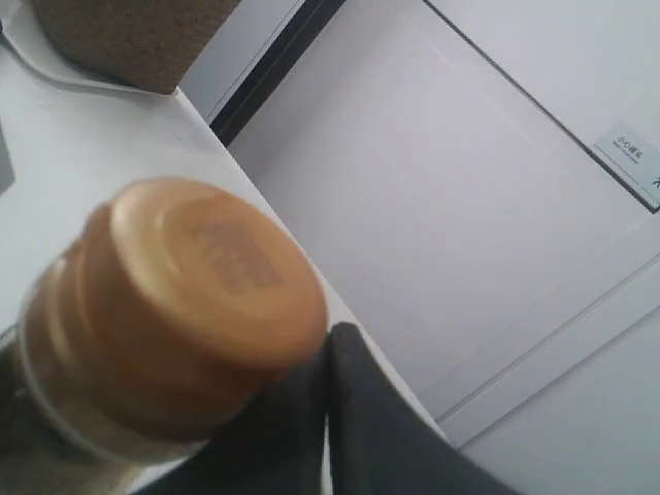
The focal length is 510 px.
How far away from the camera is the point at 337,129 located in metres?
1.204

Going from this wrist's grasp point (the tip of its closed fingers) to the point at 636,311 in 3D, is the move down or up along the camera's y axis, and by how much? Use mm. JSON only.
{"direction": "down", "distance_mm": 120}

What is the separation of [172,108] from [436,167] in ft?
1.874

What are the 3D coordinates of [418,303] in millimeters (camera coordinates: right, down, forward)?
(193, 168, 1098)

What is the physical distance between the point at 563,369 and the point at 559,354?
0.029m

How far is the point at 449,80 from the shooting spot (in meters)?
1.077

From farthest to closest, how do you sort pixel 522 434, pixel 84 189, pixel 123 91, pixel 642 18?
1. pixel 522 434
2. pixel 642 18
3. pixel 123 91
4. pixel 84 189

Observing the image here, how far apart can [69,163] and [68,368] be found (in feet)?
1.519

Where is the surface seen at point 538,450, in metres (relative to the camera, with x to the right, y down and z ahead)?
(0.401, 0.428, 0.979)

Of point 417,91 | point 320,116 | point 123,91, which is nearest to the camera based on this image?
point 123,91

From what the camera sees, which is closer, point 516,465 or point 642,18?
point 642,18

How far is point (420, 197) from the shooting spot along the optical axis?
43.38 inches

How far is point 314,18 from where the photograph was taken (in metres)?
1.183

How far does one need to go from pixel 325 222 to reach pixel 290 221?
3.96 inches

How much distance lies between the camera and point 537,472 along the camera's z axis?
0.979 m

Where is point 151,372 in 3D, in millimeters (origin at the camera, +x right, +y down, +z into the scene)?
(-27, 23, 79)

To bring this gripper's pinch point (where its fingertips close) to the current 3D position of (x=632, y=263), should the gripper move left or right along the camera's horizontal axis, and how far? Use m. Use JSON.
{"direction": "right", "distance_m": 0.543}

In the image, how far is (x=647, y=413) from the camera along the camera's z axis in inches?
35.31

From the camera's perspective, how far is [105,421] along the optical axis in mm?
84

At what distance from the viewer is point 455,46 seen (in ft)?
3.514

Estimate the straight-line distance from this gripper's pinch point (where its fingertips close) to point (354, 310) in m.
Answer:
1.064

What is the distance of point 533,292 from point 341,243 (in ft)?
1.399

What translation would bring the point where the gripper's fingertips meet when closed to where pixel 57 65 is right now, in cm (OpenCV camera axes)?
(-31.8, -22.1, 48.3)

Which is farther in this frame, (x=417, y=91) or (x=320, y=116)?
(x=320, y=116)

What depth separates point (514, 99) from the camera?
1015 millimetres

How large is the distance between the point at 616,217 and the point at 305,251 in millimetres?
659

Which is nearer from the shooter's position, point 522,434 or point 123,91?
point 123,91
